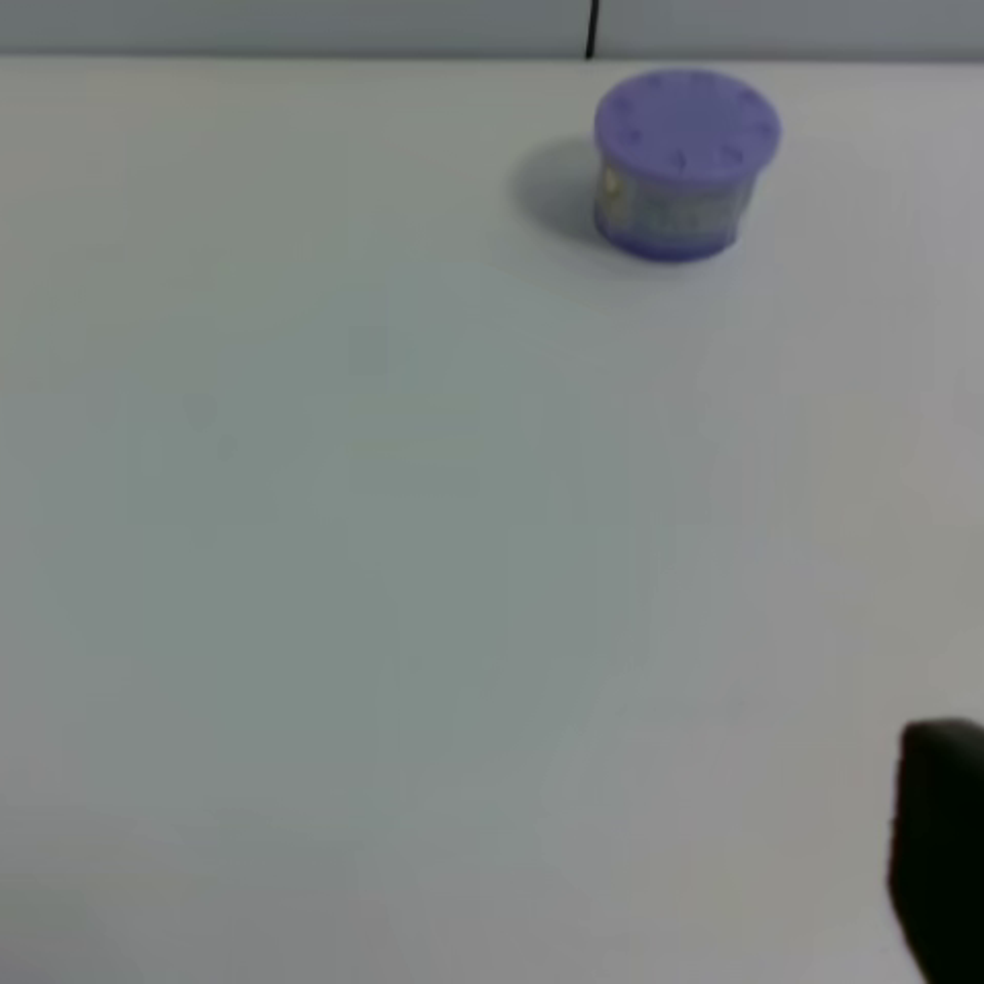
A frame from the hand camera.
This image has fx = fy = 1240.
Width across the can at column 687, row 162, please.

6.8cm

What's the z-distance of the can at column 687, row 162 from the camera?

52.4cm

